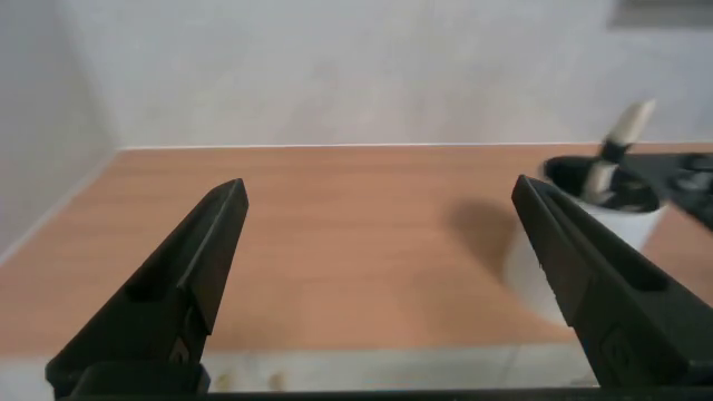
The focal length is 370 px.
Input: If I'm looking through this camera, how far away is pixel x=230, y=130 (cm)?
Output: Maybe 92.7 cm.
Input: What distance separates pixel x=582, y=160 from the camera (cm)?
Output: Around 50.2 cm.
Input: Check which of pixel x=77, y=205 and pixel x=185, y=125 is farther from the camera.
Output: It's pixel x=185, y=125.
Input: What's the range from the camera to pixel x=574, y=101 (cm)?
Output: It's about 92.6 cm away.
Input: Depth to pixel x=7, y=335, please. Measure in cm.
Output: 49.0 cm from the camera.
